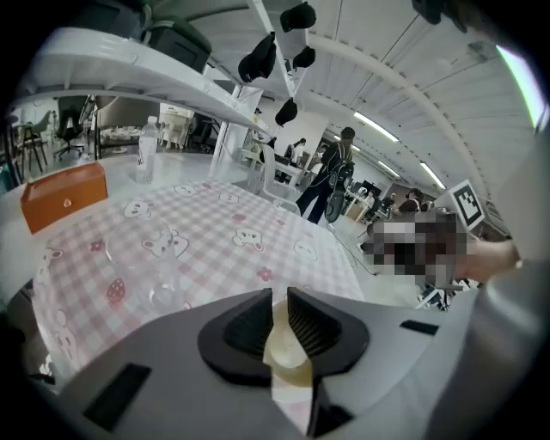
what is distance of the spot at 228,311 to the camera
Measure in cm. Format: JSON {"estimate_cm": 6.6}
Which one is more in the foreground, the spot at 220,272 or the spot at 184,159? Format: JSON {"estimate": "spot at 220,272"}
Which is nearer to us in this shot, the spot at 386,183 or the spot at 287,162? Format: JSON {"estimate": "spot at 287,162"}
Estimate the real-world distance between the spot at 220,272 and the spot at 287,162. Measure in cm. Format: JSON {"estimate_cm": 169.6}
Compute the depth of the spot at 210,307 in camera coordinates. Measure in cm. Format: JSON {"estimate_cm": 6.9}
